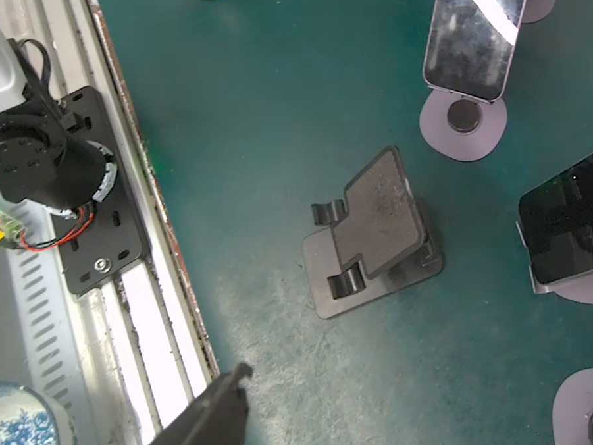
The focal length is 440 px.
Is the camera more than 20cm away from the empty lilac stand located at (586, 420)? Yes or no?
yes

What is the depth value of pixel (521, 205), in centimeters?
33.6cm

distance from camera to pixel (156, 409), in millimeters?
441mm

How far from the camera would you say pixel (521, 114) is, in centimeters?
38.7cm

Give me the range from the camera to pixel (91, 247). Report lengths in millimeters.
486mm

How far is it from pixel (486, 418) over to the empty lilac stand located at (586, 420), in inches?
3.0in

